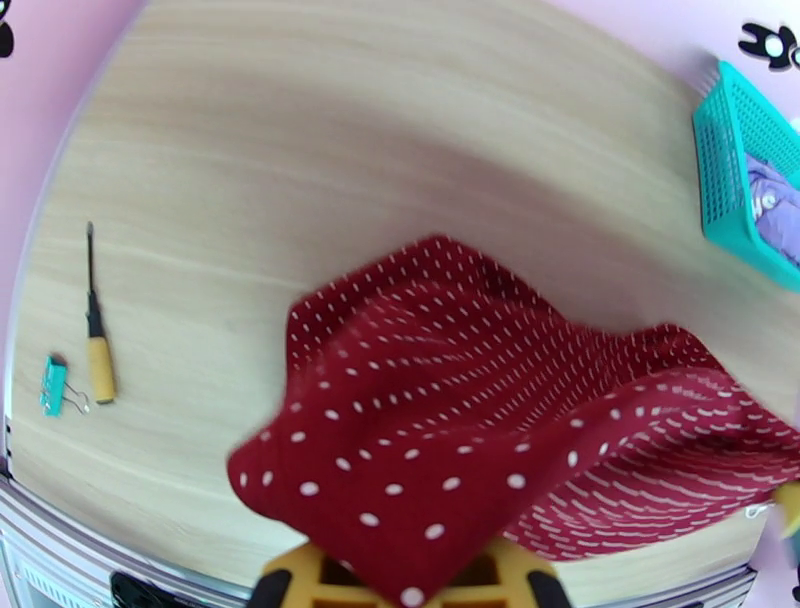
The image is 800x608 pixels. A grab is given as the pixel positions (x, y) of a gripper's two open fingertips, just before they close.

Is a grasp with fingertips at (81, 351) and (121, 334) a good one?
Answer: Yes

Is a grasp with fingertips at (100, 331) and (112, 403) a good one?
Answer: No

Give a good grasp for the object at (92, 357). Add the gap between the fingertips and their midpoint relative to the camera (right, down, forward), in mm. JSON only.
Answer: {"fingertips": [[85, 350], [118, 340]], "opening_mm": 39, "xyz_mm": [-258, 27, 282]}

